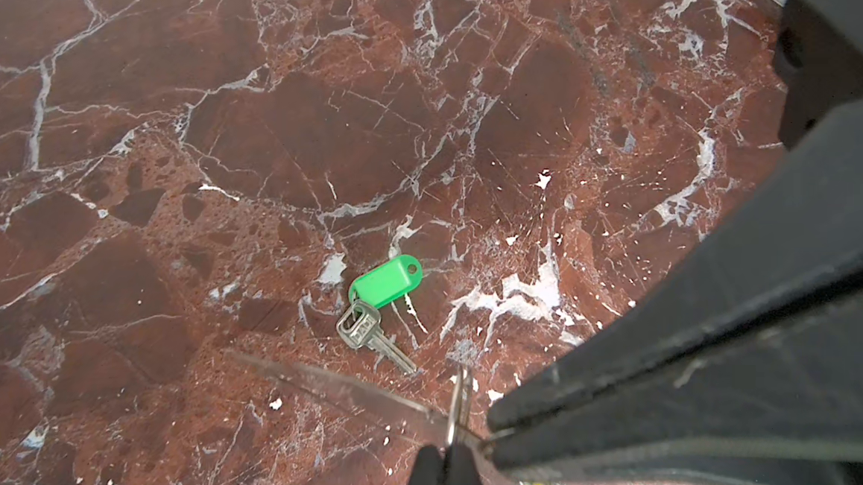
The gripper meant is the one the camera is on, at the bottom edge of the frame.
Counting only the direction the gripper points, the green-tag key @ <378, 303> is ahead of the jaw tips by 18.9 cm.
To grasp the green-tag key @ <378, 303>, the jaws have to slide left.
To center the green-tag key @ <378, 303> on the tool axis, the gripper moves 3.9 cm to the left and 11.2 cm down.
